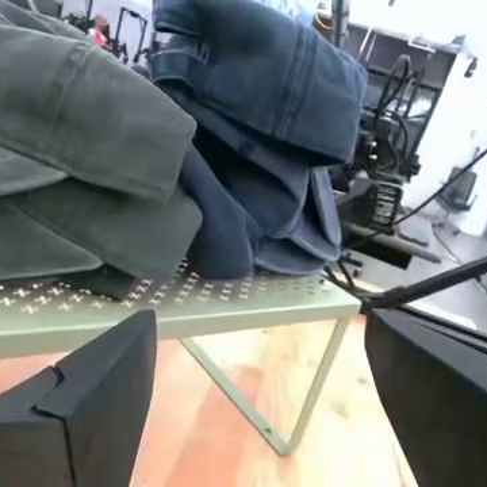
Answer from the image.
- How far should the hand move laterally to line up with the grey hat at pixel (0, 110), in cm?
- left: 10.2cm
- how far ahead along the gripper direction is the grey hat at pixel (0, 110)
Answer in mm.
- 95mm
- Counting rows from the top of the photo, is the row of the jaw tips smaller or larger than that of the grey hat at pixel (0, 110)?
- larger
